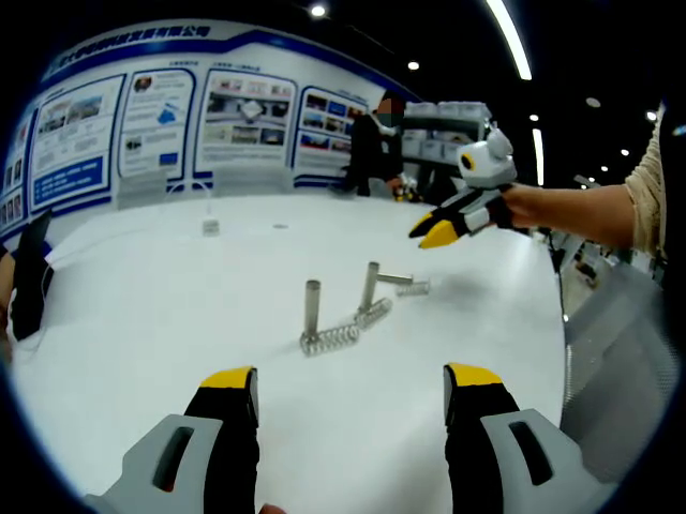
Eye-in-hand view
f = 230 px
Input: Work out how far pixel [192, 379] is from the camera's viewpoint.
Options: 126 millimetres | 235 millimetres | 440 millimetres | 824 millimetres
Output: 126 millimetres
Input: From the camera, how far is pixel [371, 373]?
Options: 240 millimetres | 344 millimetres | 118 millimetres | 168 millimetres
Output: 168 millimetres
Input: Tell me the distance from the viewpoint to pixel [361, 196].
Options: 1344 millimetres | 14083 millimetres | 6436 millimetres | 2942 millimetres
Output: 1344 millimetres
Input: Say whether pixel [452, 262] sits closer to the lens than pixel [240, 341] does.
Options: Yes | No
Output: No
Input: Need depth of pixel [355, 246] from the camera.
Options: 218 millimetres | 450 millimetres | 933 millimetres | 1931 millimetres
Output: 450 millimetres
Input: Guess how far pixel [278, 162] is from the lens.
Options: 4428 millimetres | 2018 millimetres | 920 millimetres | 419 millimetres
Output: 2018 millimetres
